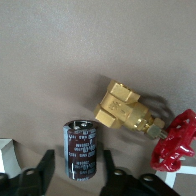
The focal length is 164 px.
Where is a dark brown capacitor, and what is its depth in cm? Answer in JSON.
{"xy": [81, 149], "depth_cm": 13.2}
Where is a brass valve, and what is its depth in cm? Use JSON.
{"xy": [120, 109], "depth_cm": 12.7}
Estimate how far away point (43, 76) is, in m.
0.15
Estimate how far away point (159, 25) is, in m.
0.13
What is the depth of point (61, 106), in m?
0.16
